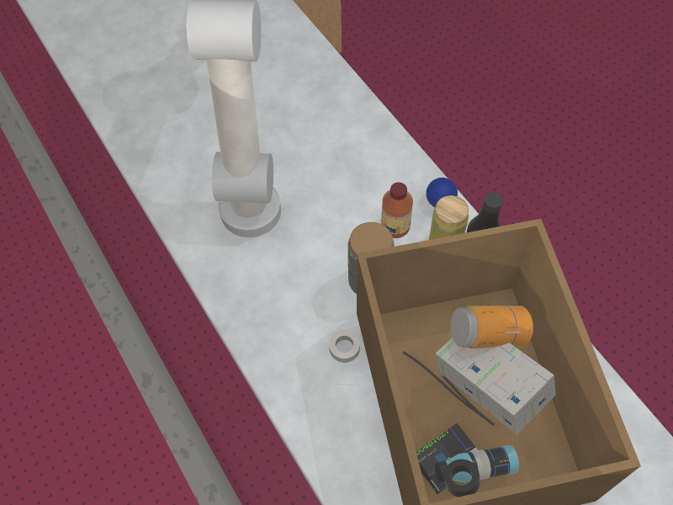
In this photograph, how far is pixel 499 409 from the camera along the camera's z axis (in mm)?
1142

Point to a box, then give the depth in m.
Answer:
(499, 380), 1.149 m

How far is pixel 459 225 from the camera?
1346 millimetres

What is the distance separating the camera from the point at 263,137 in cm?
158.7

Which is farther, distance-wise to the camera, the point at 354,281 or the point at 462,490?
the point at 354,281

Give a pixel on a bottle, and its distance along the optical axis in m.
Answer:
[397, 209], 1.381 m

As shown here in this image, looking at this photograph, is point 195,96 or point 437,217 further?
point 195,96

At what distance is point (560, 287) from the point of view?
115.7 centimetres

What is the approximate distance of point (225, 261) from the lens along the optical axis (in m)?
1.442

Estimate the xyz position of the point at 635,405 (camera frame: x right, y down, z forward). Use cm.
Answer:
(50.4, 25.7, 128.7)

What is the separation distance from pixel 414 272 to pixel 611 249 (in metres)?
1.192

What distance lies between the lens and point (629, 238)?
2.259 m

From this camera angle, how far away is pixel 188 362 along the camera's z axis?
6.866 ft

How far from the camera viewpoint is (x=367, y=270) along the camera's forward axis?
1.176 meters

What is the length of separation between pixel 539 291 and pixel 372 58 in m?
1.579

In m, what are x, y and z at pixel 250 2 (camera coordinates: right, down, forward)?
(-0.129, -0.373, 1.143)

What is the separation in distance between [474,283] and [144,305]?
115.5cm

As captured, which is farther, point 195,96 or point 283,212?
point 195,96

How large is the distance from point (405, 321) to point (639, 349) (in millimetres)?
1013
